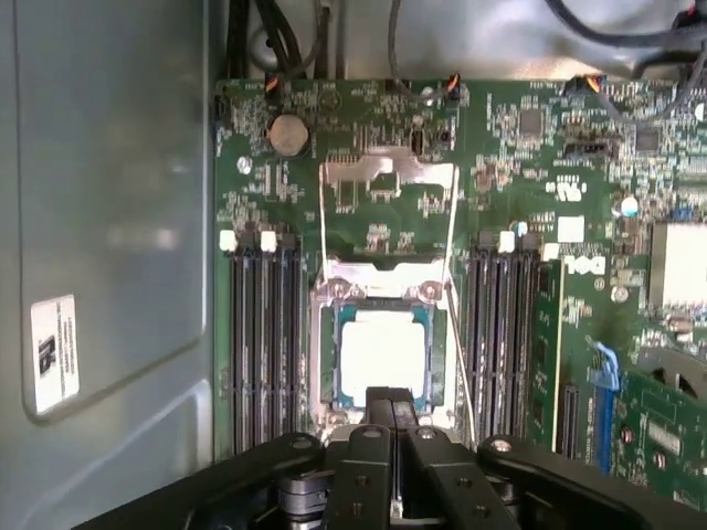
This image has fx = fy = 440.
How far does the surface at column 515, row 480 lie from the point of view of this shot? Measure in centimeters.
10.2 centimeters
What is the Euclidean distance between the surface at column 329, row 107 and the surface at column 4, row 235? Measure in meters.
0.161 meters
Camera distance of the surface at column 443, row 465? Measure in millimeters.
100 millimeters
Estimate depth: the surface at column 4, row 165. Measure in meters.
0.095 meters
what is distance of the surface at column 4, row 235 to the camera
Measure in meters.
0.098 meters
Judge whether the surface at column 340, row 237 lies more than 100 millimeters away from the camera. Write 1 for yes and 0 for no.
1
